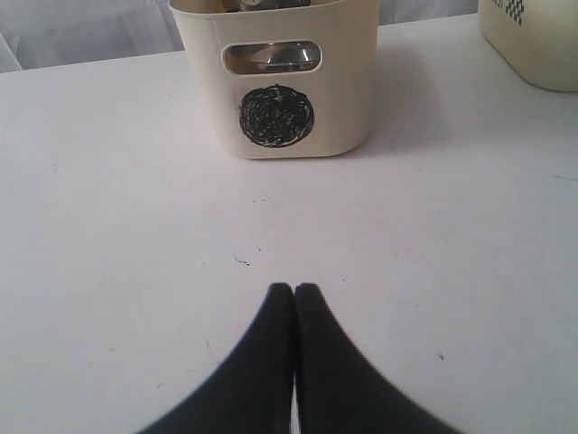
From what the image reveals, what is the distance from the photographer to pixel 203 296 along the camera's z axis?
310mm

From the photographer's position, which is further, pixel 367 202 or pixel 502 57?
pixel 502 57

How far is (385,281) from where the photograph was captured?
0.302 m

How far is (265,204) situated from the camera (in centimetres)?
38.2

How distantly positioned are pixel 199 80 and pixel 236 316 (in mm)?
207

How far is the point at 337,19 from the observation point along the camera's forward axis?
0.328 meters

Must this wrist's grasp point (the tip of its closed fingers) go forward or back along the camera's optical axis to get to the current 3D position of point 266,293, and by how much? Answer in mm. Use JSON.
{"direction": "forward", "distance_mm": 186}

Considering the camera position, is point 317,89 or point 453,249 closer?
point 453,249

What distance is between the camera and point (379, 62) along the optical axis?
1.889 feet

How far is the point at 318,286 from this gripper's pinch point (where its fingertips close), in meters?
0.190

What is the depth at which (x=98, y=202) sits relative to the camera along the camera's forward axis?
0.412m

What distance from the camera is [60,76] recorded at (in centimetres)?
66.4

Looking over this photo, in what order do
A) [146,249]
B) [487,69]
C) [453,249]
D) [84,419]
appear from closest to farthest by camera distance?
[84,419] → [453,249] → [146,249] → [487,69]

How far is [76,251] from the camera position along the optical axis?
0.363 meters

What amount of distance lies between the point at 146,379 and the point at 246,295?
0.261 ft

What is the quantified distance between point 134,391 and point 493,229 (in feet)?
0.873

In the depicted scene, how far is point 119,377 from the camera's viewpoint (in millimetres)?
268

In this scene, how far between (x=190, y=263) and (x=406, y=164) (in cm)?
21.0

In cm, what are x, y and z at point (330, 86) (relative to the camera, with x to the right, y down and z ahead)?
(3.5, -9.1, 36.7)

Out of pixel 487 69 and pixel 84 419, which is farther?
pixel 487 69

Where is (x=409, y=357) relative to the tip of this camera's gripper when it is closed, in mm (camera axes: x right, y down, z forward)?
(69, 60, 138)

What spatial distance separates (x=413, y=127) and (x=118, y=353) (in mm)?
333

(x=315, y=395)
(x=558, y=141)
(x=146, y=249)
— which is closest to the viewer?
(x=315, y=395)

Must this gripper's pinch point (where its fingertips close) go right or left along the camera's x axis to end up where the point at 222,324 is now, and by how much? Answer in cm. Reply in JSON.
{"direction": "left", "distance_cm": 4.4}

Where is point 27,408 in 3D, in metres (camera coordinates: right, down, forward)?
(-0.151, 0.122, 0.260)

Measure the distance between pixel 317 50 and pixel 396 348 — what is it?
0.234 metres

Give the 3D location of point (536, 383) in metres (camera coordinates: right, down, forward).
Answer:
(0.132, 0.099, 0.238)
